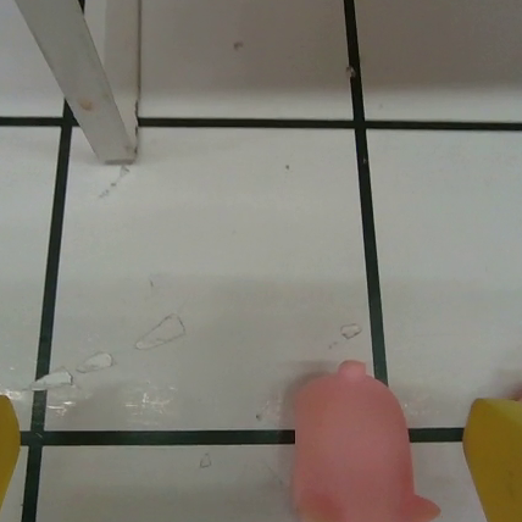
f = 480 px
Operator: Would cropping away the right half of this picture keep the pig in view?
[a] yes
[b] no
Robot: [b] no
Operator: Which way should the pig slide to reach the nearer side edge of the photo, left or right?
[a] left
[b] right
Robot: [b] right
